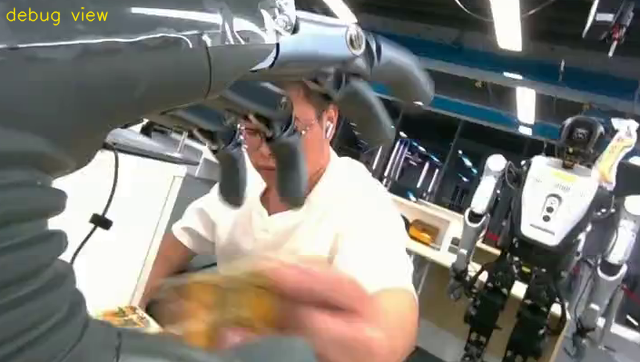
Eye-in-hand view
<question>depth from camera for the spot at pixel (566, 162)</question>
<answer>1.63 m from the camera.</answer>
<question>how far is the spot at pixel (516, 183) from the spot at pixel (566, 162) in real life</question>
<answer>That's roughly 0.21 m.</answer>
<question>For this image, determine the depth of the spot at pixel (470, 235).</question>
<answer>It's roughly 1.80 m from the lens.</answer>
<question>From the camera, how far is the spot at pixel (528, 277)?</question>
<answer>I'd say 1.78 m.</answer>
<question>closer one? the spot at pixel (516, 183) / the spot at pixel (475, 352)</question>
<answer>That's the spot at pixel (516, 183).</answer>
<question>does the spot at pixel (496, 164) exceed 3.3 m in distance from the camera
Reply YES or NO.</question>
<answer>NO</answer>
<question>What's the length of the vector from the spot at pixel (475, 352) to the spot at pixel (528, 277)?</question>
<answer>Roughly 0.55 m in a straight line.</answer>
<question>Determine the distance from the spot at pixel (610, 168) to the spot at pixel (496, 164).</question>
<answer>roughly 0.43 m</answer>
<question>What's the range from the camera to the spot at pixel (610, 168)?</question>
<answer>Approximately 1.57 m.</answer>
